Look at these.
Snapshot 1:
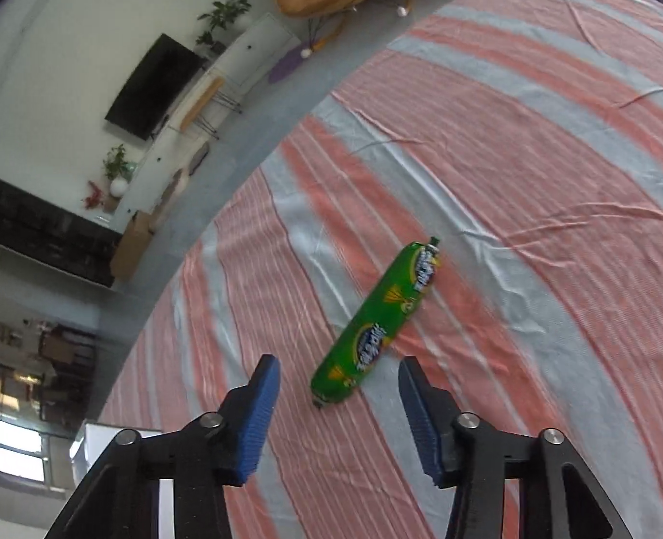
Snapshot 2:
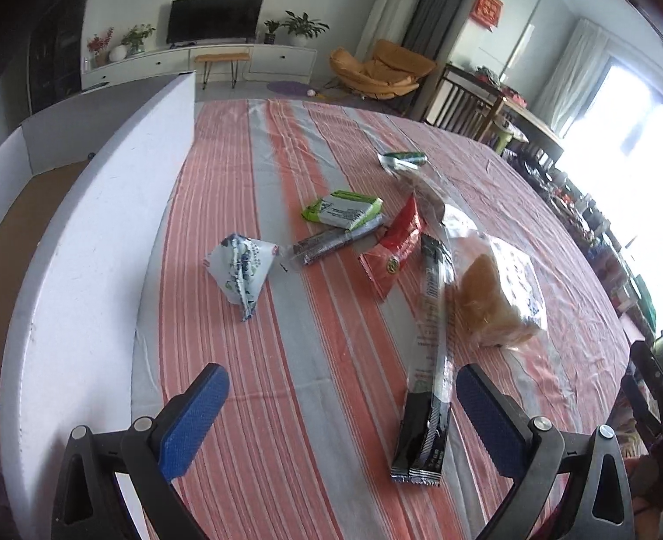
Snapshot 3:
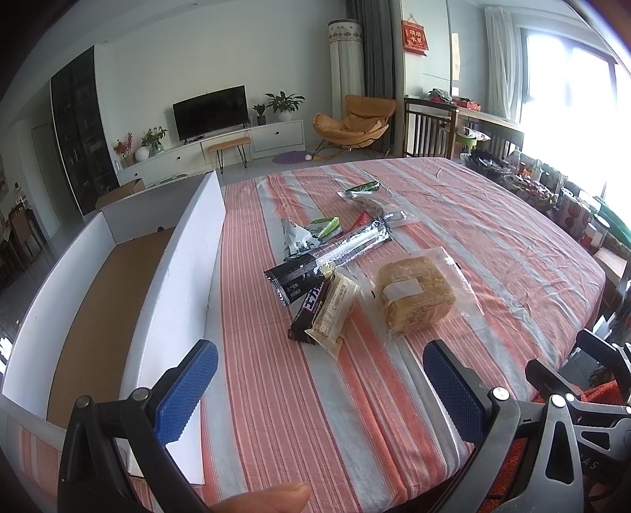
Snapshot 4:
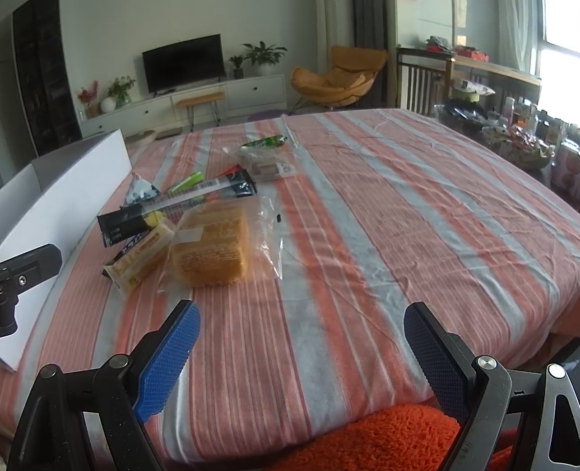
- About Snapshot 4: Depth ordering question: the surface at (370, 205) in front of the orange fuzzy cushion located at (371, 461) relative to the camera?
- No
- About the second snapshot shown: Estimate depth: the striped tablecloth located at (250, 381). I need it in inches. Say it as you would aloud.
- Six inches
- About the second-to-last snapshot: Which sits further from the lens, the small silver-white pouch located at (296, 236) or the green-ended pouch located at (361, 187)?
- The green-ended pouch
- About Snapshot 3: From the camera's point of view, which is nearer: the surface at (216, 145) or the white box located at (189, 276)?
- The white box located at (189, 276)
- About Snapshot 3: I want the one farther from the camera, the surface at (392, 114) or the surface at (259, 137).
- The surface at (259, 137)
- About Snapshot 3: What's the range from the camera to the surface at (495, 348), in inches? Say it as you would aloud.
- Eight inches
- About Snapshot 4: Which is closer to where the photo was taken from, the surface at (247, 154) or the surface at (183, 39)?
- The surface at (247, 154)
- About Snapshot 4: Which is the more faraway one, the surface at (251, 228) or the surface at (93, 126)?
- The surface at (93, 126)
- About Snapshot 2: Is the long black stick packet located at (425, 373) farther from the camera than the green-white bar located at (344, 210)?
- No
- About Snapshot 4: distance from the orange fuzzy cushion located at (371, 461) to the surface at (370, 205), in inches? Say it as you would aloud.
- Twelve inches
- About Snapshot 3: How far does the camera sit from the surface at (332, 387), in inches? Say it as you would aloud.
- Eight inches
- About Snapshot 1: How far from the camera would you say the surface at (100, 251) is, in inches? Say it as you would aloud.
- Ninety-six inches
